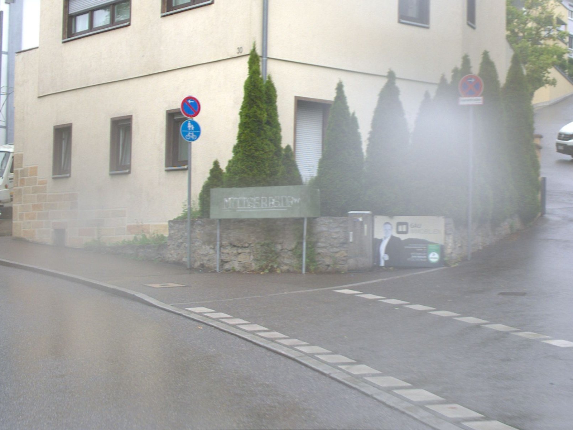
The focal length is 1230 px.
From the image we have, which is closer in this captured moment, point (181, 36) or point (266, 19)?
point (266, 19)

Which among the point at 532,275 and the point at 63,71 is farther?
the point at 63,71

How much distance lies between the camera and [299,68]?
24018mm

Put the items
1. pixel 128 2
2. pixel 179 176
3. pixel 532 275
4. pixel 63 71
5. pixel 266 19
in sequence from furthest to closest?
pixel 63 71 > pixel 128 2 > pixel 179 176 > pixel 266 19 > pixel 532 275

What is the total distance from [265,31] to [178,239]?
4.44 m

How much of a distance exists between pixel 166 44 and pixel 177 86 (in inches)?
39.9

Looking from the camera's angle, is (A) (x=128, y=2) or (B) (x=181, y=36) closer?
(B) (x=181, y=36)

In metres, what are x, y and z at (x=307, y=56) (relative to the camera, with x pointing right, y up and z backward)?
(0.42, 3.10, -24.13)

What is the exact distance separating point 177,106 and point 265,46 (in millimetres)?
3665

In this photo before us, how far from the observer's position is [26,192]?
33373mm

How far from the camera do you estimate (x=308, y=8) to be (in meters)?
24.1

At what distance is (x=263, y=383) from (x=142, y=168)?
55.2 feet

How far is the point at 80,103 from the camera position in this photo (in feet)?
94.7

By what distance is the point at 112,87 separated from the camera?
90.9ft

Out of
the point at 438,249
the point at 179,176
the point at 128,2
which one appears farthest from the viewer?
the point at 128,2

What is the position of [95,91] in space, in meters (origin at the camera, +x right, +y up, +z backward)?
(-4.40, 2.83, -28.30)

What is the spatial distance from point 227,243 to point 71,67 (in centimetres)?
905

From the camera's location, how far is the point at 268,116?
21623 millimetres

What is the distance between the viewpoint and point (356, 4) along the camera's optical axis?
81.8ft

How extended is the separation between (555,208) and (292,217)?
7.71 m

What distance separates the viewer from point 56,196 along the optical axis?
29612 millimetres

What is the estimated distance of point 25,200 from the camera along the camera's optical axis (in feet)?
101

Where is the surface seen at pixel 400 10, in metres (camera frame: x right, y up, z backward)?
(2.40, 4.26, -25.69)
